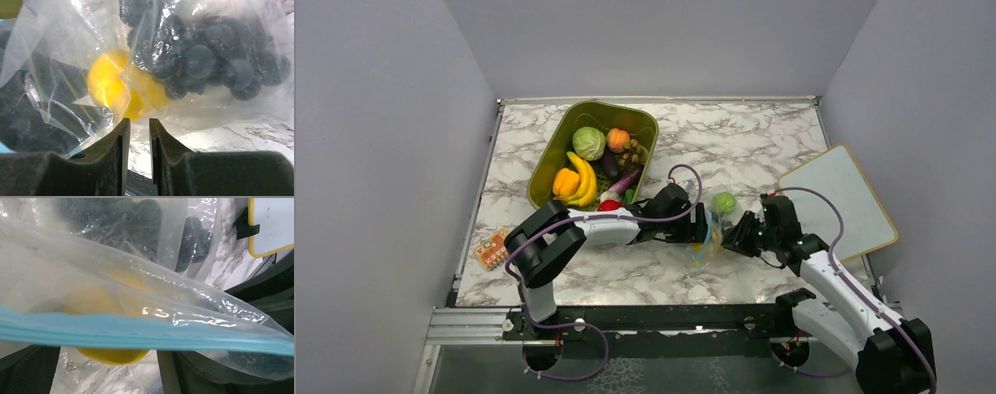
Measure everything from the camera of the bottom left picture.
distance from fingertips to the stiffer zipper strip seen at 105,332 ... 3 cm.
